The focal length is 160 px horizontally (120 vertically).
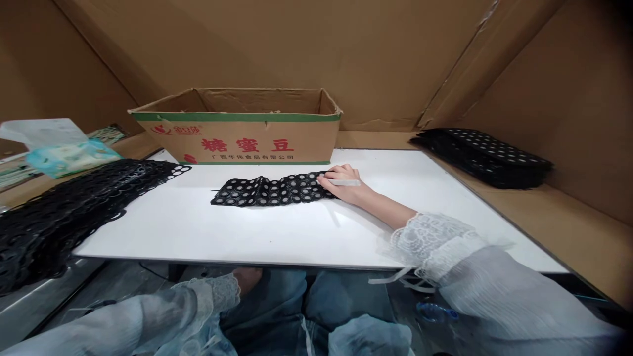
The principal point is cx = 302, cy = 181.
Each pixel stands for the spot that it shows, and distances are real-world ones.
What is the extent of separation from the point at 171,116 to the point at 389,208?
1.498 ft

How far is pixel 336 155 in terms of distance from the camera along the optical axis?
0.468 meters

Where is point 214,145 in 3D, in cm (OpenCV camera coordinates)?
(-20.4, -11.0, 36.0)

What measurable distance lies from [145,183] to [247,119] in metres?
0.294

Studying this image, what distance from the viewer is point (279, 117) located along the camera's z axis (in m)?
0.297

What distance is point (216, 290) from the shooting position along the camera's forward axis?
0.942 feet

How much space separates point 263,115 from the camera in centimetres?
29.5

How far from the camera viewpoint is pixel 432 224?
0.664ft

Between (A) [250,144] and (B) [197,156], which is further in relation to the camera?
(B) [197,156]

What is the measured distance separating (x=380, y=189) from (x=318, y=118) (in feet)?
0.763

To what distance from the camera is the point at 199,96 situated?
50.6cm

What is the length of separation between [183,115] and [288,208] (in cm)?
31.3

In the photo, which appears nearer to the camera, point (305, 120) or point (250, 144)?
point (305, 120)

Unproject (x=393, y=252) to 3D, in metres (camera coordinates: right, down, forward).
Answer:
(0.121, 0.127, 0.207)

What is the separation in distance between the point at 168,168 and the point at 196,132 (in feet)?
0.550

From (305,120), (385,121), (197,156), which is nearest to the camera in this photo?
(305,120)

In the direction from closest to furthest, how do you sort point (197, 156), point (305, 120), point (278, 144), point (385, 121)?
point (305, 120) → point (278, 144) → point (197, 156) → point (385, 121)

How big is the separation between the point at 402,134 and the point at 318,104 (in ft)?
1.138

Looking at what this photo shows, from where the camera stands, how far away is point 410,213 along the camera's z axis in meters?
0.237

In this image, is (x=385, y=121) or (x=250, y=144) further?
(x=385, y=121)

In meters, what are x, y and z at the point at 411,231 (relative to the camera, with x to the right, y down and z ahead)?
(0.145, 0.089, 0.207)

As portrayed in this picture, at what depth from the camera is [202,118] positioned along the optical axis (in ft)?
0.999

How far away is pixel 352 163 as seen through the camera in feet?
1.403
